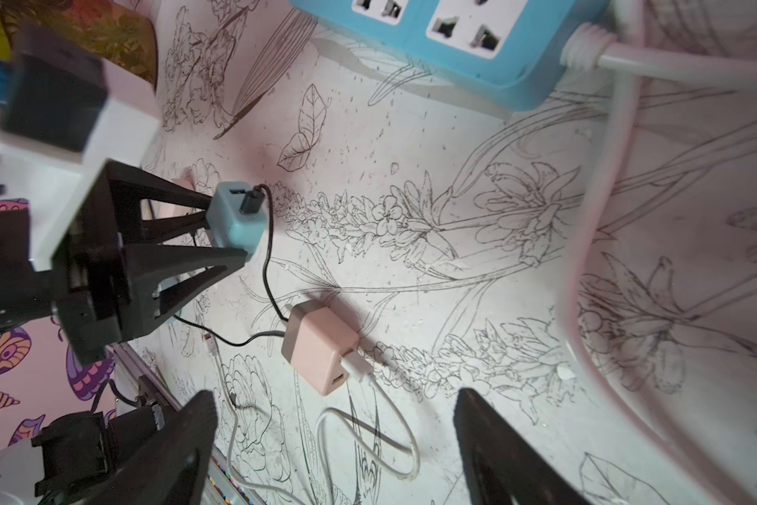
- If the teal charger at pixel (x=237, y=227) started tipping sideways toward the blue power strip, which side of the teal charger, left or right as the camera sees it, would need a brace?
= right
- A puck slides from the teal charger horizontally toward the right border of the image. Will it go over the image's central vertical line?
= yes
- Suppose a toy car drives from the blue power strip straight to the photo's right side. Does it have to cross the middle of the photo?
= no
- Of the teal charger and the blue power strip, is the blue power strip the one that isn't nearer the camera?
= no
- If this scene were split into depth-ordered layers for compositing, would the layer for the blue power strip sit below the layer for the teal charger?
= no
